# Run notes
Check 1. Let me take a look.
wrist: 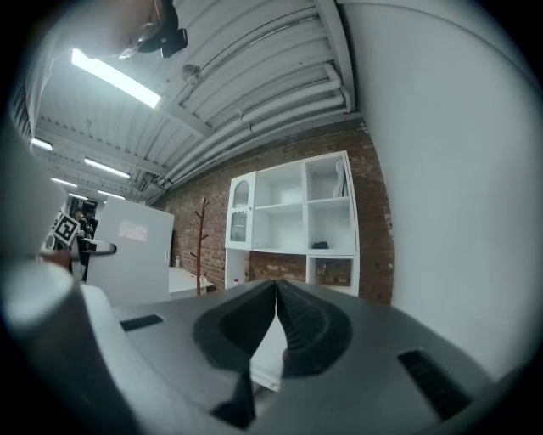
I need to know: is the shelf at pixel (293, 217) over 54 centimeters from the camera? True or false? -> True
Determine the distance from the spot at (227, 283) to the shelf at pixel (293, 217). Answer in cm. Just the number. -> 81.4
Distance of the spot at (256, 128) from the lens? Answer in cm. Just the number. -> 126.2
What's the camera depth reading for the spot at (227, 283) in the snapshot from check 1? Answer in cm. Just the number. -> 101.0
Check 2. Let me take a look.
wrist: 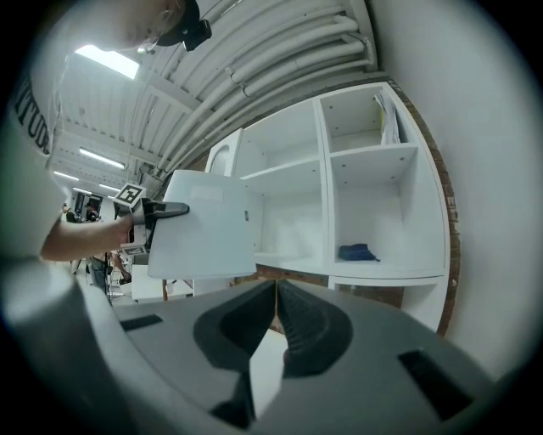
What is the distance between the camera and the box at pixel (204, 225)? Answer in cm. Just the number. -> 29.7
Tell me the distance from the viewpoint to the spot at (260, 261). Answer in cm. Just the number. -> 39.3
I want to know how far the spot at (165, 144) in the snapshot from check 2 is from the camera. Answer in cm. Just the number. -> 191.8
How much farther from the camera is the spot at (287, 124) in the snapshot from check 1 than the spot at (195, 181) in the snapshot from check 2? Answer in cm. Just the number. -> 88.4
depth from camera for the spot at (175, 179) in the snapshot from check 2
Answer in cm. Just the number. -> 32.0
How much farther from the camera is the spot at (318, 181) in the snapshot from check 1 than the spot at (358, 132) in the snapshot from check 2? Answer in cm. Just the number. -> 51.8
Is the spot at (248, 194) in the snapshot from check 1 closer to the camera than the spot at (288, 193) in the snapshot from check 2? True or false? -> False
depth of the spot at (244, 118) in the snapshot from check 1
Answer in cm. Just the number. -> 112.8
